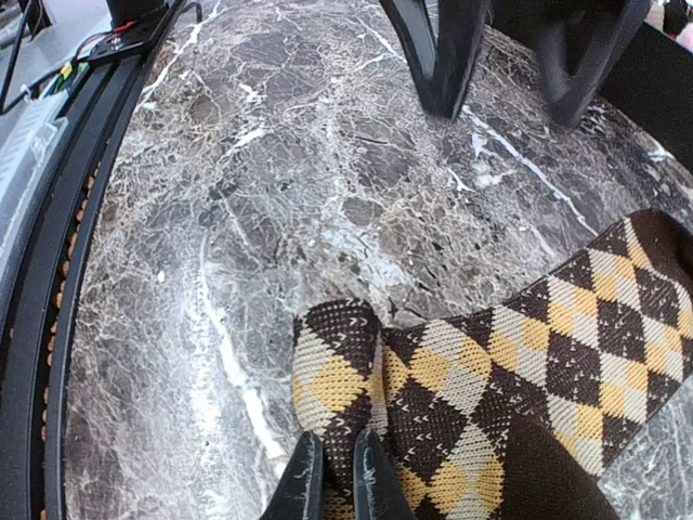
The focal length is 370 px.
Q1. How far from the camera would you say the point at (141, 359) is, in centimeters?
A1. 12.1 centimeters

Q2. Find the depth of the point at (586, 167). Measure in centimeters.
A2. 17.6 centimeters

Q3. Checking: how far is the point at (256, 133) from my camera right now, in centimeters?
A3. 18.9 centimeters

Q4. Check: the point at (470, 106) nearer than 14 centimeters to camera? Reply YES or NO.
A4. NO

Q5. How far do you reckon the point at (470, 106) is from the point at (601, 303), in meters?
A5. 0.141 meters

